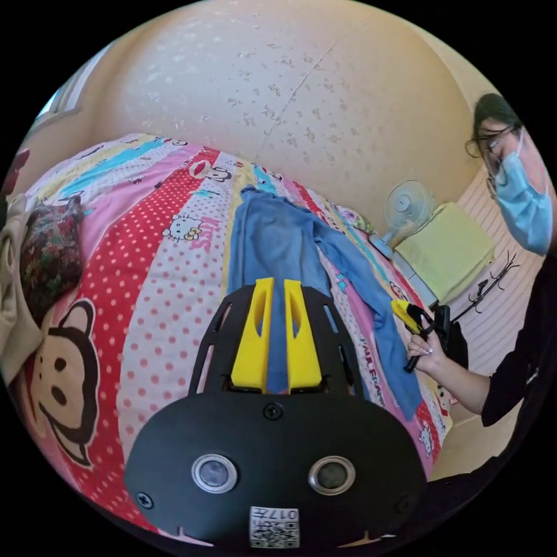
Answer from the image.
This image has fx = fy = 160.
Camera-to-spot at (306, 333) range?
[A] 8.1 cm [B] 0.8 cm [C] 1.7 cm [D] 3.7 cm

A

From this vantage point, how far off is the spot at (371, 302)?
[A] 43.7 cm [B] 21.5 cm

A

How far from the camera would you say the spot at (199, 290) is?
[A] 21.9 cm [B] 33.3 cm

A

What's the distance to the spot at (364, 280) from the camera position?
[A] 32.8 cm [B] 47.6 cm

B

What's the distance to the spot at (230, 284) from the camera position?
[A] 12.8 cm [B] 25.1 cm [C] 49.1 cm [D] 6.6 cm

B

I need the actual distance from the spot at (230, 284) to the spot at (371, 302), not the on-screen one.
[A] 26.1 cm [B] 39.8 cm

B

